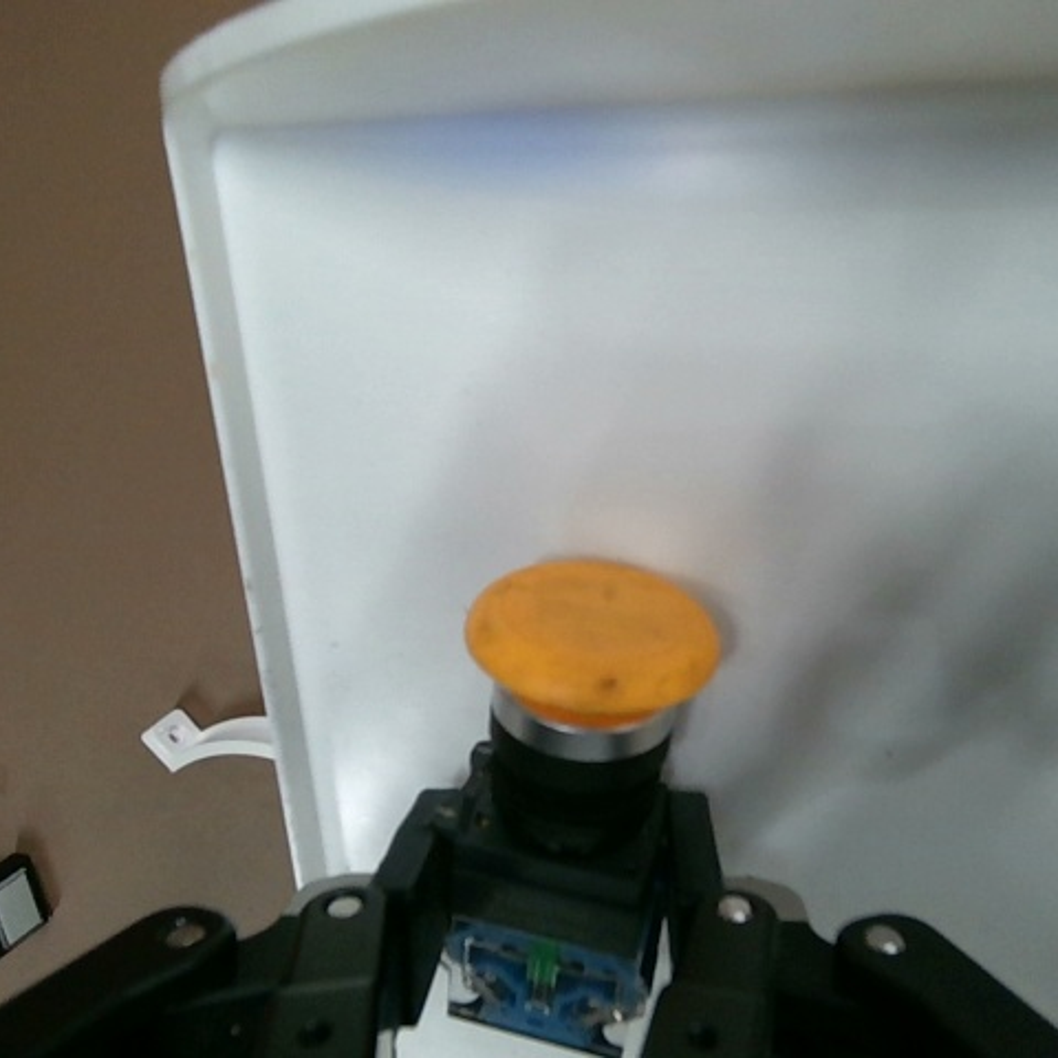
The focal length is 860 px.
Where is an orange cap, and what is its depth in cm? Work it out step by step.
Pixel: (600, 644)
Edges: (468, 644), (719, 644)
Apparent span = 719 - 468 = 251 px
Real span ≈ 3.8 cm
Depth = focal length × real span / apparent span = 860 × 3.8 / 251 = 13.0 cm
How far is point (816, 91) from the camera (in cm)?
11.5
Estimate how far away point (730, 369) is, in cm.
13.1
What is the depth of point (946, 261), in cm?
11.9
